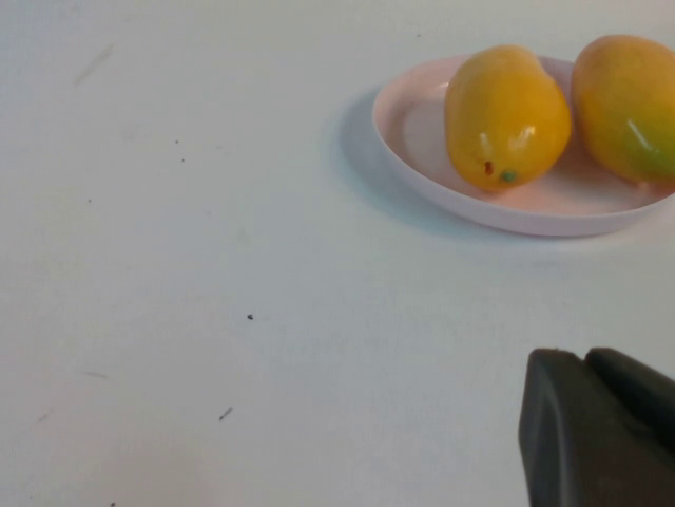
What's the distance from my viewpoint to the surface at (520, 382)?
258 millimetres.
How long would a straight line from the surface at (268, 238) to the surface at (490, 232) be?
114 millimetres.
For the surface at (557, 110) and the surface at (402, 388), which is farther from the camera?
The surface at (557, 110).
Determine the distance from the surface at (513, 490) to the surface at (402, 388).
55 millimetres.
